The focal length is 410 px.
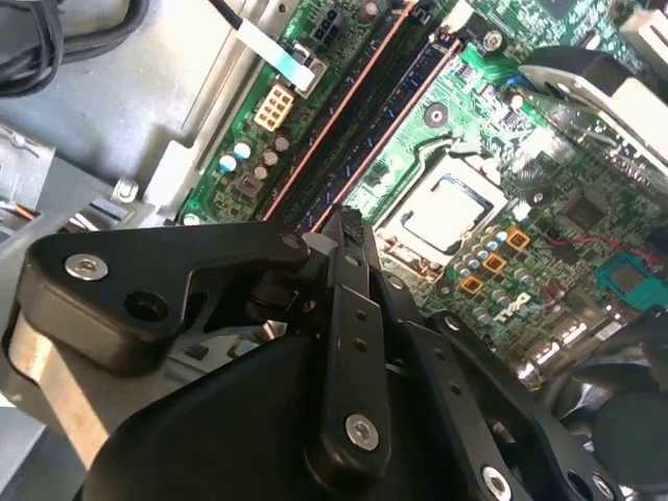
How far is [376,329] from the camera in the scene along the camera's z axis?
9.0 centimetres

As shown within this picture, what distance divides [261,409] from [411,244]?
0.179m

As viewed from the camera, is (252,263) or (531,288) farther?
(531,288)

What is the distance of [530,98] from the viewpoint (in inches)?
7.03

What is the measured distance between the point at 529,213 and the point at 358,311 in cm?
17.5

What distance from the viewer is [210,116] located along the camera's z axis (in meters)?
0.210

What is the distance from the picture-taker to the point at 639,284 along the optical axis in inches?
8.87

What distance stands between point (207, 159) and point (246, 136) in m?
0.030

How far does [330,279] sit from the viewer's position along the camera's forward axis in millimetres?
105

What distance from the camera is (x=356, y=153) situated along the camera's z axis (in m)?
0.188

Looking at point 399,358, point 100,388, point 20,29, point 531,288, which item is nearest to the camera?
point 100,388

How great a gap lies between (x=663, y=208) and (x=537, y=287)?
0.259 ft

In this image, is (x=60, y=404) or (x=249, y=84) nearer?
(x=60, y=404)

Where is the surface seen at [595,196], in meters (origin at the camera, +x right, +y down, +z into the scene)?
(0.145, -0.029, 0.226)

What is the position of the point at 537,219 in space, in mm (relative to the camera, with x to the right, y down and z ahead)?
(115, -17, 232)

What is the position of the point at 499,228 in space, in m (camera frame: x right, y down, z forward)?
(0.093, -0.012, 0.231)

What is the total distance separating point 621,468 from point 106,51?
30.3 centimetres

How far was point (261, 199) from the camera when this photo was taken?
21.8 cm

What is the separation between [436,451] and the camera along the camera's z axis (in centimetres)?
7.0

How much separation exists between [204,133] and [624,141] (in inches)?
7.25

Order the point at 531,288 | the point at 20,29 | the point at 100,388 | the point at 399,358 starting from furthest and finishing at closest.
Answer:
the point at 531,288 → the point at 20,29 → the point at 399,358 → the point at 100,388

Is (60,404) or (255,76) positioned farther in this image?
(255,76)

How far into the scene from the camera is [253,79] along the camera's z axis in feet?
0.657
